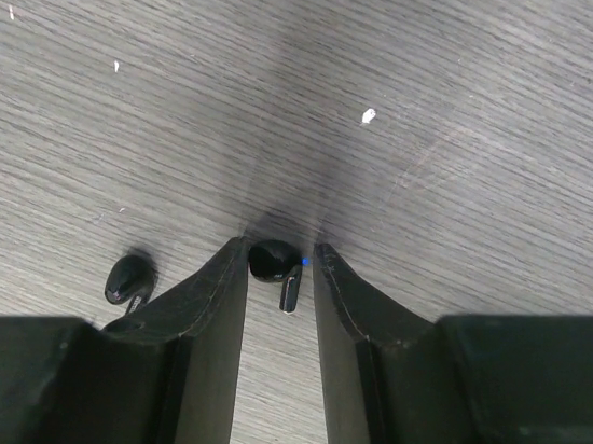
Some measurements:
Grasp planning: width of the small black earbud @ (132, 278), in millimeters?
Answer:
17 mm
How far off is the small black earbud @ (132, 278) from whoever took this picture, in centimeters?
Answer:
14.9 cm
